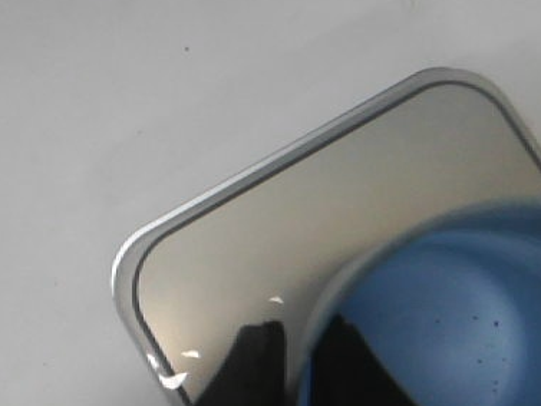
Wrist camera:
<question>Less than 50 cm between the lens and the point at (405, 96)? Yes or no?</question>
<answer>Yes</answer>
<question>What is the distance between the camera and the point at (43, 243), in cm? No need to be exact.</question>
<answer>The point at (43, 243) sits about 25 cm away.</answer>
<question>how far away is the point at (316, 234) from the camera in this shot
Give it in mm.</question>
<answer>Looks like 215 mm.</answer>
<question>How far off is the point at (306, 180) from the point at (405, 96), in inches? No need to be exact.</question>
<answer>Roughly 2 in.</answer>
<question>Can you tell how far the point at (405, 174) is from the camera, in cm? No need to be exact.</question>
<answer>Depth: 22 cm.</answer>
